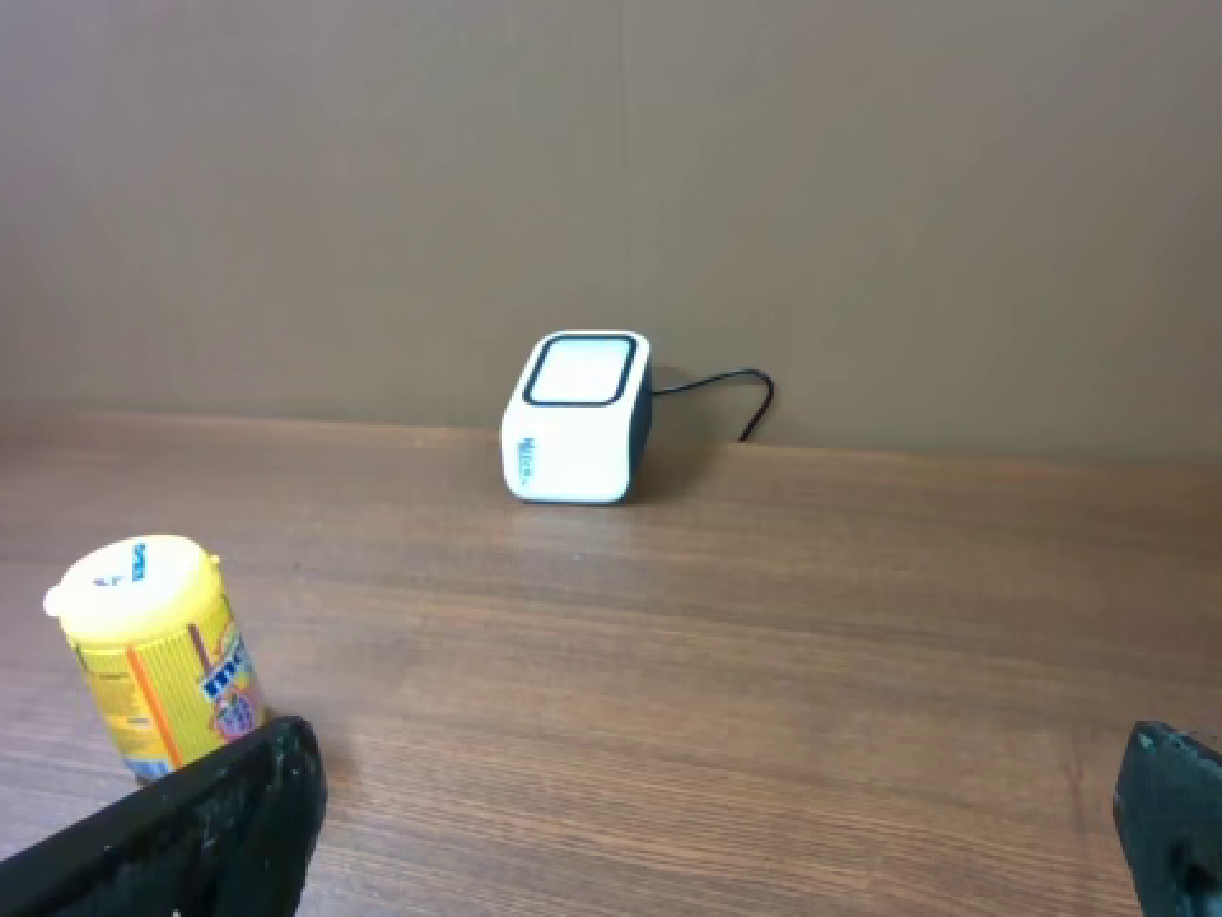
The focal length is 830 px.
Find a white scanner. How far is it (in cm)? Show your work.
Position in the image: (579, 408)
Edges: (502, 417), (650, 417)
Size in pixels = 650 − 502 = 148 px
Physical size ≈ 10.0 cm
Depth = focal length × physical size ÷ size in pixels = 830 × 10.0 ÷ 148 = 56.1 cm
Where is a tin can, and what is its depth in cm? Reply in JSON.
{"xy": [136, 602], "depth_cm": 31.5}
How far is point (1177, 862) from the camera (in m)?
0.08
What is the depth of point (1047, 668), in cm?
39.8
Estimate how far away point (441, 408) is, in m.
0.72
